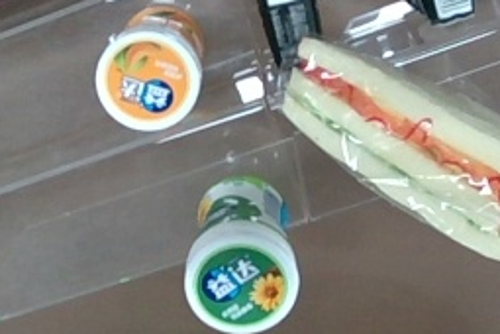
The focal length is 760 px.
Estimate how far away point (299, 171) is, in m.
0.591
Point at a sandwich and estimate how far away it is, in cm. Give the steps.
Location: (469, 171)
Opposite edges: (388, 197), (445, 92)
Apparent size = sqrt((445 - 388)**2 + (197 - 92)**2) = 119 px
True size ~ 5.7 cm
Depth = focal length * true size / apparent size = 760 * 5.7 / 119 = 36.4 cm
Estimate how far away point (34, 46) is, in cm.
56.2
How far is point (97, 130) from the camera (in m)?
0.586
